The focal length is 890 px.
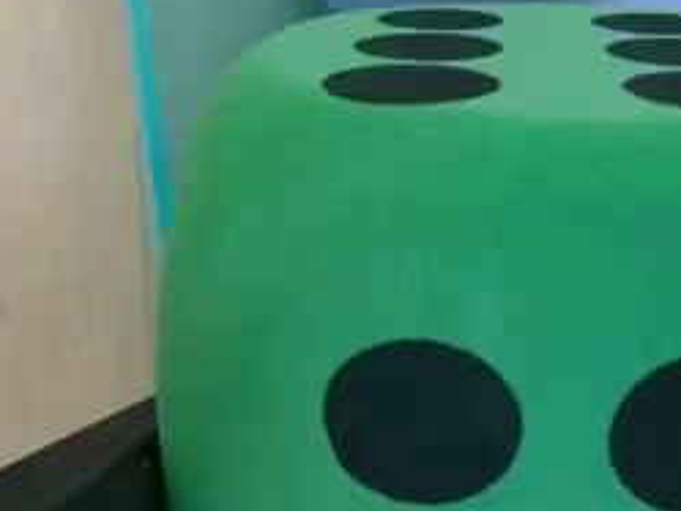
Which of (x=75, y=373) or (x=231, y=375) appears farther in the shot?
(x=75, y=373)

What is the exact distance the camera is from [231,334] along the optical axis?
7.7 cm

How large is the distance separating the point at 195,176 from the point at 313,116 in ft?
0.04

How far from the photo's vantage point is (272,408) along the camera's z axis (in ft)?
0.25

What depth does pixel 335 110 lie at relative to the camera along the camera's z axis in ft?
0.25

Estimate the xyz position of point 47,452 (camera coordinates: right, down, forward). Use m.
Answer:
(-0.027, 0.019, 0.088)

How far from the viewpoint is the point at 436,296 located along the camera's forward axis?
0.07 metres

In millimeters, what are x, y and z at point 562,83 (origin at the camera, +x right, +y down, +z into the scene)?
(20, -16, 78)

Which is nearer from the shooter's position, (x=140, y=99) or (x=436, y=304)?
(x=436, y=304)

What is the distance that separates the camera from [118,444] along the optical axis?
0.09 meters

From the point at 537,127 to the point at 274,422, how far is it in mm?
33

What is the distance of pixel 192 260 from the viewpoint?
3.14 inches

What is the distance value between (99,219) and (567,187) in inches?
5.49

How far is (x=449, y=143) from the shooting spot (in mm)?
70

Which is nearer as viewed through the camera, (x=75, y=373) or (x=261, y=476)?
(x=261, y=476)

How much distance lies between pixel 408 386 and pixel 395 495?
1.1 centimetres

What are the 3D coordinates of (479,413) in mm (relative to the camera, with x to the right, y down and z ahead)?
(12, 13, 74)

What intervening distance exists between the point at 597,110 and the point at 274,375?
3.5 centimetres

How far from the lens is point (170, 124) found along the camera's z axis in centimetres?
19.4

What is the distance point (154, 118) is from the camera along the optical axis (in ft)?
0.64

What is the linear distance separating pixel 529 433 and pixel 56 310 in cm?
13.5
